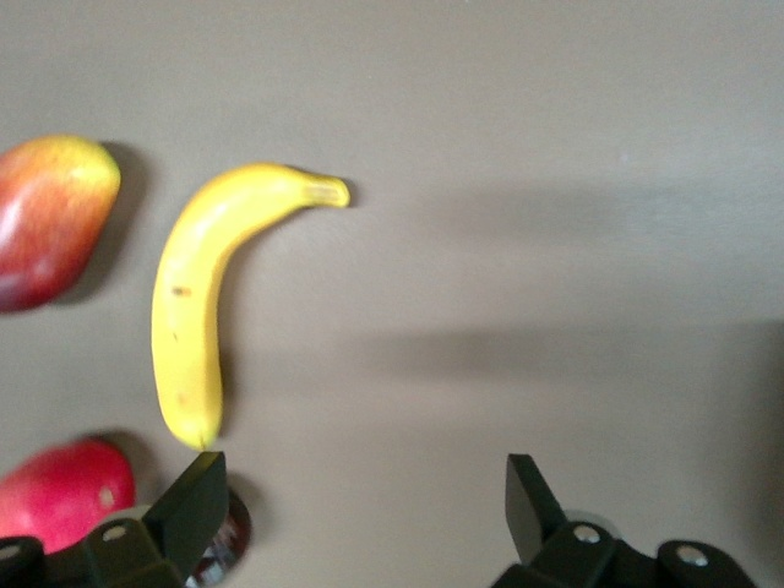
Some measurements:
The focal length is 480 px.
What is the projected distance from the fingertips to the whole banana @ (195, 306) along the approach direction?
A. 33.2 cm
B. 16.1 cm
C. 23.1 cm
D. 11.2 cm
D.
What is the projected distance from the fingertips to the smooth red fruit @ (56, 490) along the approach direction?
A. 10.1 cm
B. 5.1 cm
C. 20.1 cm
A.
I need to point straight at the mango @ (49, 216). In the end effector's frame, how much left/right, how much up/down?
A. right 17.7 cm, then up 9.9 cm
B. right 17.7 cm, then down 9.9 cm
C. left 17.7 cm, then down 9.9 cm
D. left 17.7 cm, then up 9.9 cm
D.
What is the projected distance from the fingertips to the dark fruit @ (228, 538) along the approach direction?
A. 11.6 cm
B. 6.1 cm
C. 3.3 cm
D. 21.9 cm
A.
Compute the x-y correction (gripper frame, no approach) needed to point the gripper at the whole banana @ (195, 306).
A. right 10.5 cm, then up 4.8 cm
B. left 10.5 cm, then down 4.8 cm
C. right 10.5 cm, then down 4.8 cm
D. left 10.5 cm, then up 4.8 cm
D.
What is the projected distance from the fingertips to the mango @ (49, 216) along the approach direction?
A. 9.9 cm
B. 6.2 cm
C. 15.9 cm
A.
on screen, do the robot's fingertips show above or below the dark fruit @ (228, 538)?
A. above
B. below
A.
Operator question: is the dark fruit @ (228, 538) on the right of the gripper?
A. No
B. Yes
A.
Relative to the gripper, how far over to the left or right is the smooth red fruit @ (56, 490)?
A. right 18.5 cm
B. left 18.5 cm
B.
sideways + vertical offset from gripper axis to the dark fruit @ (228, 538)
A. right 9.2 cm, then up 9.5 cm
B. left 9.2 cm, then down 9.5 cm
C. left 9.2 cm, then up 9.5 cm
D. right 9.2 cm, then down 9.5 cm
B.
